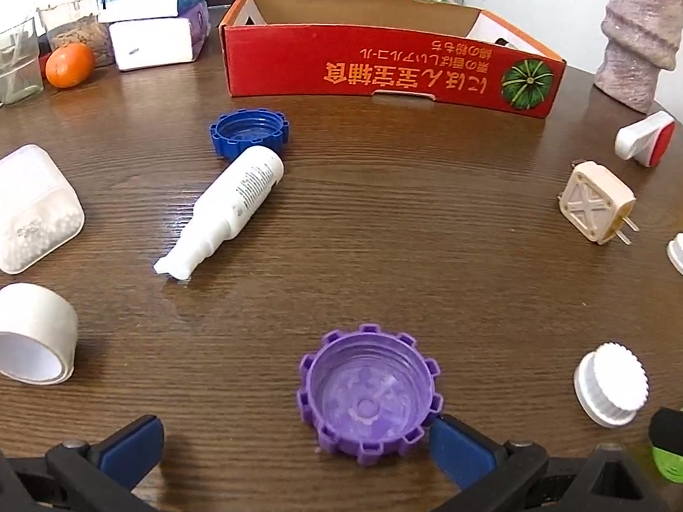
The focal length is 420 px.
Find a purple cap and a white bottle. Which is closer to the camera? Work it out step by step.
Purple cap: at (366, 395), depth ≈ 16.0 cm
White bottle: at (233, 198), depth ≈ 21.1 cm
Depths: 16.0 < 21.1
Closer: purple cap
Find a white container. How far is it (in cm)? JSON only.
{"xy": [27, 211], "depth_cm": 20.3}
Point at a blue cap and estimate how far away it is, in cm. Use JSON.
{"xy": [239, 130], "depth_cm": 28.5}
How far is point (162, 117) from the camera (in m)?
0.329
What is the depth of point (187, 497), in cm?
14.6
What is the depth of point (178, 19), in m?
0.374
